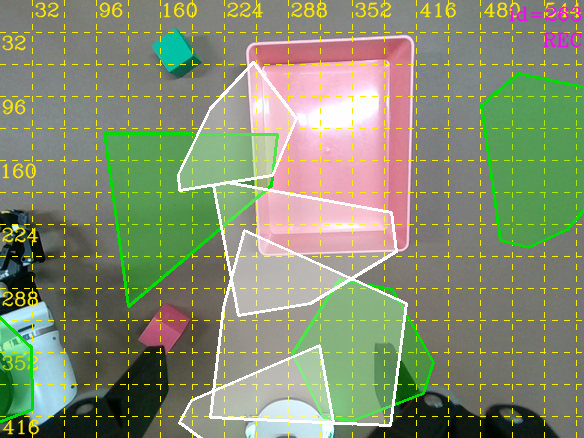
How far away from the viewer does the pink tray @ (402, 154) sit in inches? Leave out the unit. 22.2
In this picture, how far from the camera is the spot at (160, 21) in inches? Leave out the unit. 23.3
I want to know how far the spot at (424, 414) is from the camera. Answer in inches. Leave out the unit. 3.8
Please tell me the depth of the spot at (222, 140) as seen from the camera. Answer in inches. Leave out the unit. 24.9
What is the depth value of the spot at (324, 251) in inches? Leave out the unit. 22.6
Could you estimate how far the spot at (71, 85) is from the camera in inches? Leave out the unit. 24.3
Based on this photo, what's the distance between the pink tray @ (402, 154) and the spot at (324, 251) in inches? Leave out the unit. 7.9
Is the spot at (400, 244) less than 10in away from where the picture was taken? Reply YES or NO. NO
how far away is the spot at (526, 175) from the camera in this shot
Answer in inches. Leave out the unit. 24.9
